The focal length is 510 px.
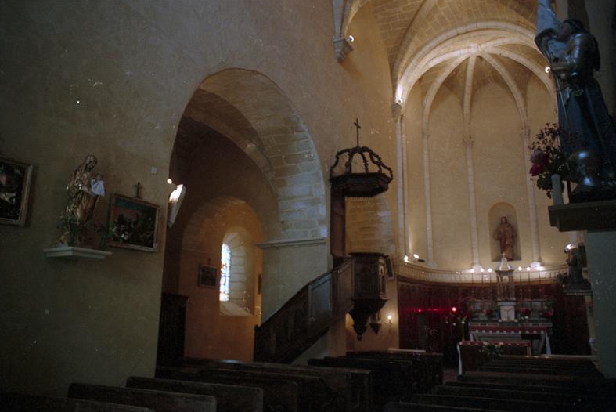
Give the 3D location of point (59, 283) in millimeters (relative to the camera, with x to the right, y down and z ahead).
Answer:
(-2273, 713, 4691)

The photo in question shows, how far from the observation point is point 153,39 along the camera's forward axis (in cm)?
608

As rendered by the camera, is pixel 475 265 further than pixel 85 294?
Yes

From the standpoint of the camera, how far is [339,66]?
11608 millimetres

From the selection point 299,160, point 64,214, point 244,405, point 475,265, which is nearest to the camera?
point 244,405

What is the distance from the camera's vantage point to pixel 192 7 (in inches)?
272

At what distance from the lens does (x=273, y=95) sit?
901 centimetres

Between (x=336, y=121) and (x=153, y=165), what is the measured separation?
5876 mm

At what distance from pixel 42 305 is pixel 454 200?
16454 mm

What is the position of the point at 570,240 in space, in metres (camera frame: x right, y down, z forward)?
(8.15, 1.08, 15.94)

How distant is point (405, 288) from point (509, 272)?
3.18 meters

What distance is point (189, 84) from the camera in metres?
6.63

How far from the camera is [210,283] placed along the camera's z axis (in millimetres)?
13058

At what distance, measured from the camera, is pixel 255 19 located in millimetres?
8449

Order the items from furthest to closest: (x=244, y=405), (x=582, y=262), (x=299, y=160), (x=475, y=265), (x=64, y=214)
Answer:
1. (x=475, y=265)
2. (x=299, y=160)
3. (x=582, y=262)
4. (x=64, y=214)
5. (x=244, y=405)

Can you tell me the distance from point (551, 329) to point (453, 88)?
9.62m

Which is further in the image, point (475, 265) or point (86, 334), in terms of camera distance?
point (475, 265)

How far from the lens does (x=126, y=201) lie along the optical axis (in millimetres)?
5429

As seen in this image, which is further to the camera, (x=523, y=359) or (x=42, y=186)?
(x=523, y=359)

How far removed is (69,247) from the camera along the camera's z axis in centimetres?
449

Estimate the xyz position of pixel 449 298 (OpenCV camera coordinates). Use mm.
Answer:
(4825, 3158, 17467)

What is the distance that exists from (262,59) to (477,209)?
12.7 m

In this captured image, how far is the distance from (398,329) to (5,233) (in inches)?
465
